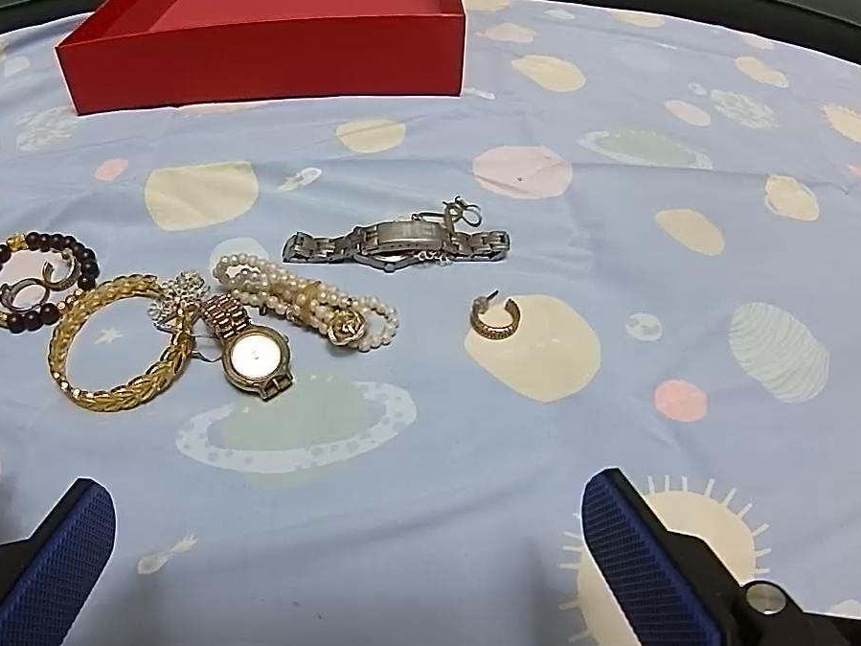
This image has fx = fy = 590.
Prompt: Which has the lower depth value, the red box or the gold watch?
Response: The gold watch.

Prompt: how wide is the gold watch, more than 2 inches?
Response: No.

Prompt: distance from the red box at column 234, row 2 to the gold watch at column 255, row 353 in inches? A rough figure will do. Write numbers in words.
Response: Fifteen inches.

